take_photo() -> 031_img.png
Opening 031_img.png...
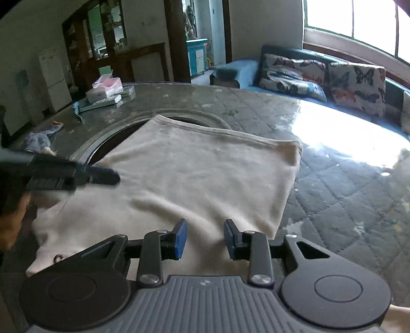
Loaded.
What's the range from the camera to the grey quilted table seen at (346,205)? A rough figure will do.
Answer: 7in
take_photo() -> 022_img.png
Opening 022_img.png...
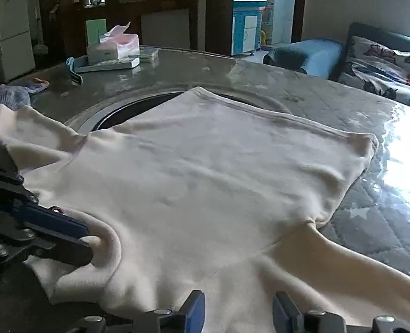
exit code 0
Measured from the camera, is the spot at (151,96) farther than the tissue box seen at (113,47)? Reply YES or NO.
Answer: NO
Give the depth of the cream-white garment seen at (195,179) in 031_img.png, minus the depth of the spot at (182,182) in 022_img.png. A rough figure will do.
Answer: -2in
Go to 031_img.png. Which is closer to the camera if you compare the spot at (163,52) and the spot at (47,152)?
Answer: the spot at (47,152)
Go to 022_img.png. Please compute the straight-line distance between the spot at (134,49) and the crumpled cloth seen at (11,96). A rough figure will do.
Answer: 15in
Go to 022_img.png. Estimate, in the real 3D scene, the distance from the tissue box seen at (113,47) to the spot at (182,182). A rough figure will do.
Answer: 21in
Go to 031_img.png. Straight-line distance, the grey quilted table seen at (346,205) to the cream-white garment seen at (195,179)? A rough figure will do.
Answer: 8in
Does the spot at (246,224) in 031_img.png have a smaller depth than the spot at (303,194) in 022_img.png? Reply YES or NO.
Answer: YES
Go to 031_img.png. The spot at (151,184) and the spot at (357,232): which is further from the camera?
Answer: the spot at (151,184)
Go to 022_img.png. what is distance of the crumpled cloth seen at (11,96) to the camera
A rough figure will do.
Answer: 18in
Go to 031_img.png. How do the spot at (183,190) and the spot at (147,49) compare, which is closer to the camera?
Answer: the spot at (183,190)
